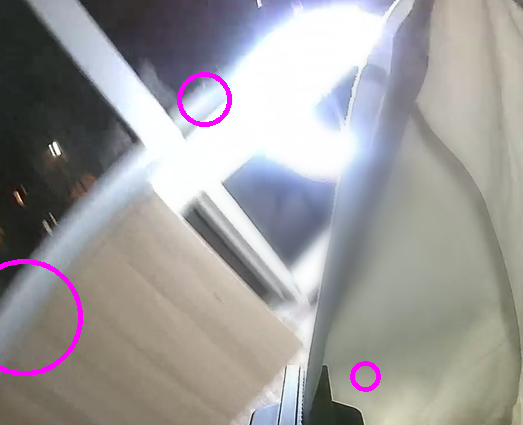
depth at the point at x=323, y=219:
91 cm
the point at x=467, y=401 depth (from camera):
13 cm
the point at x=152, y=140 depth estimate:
73 cm
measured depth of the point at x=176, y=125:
72 cm
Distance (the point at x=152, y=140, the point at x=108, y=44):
24 cm
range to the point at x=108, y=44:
65 cm
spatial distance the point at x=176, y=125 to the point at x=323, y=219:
43 cm
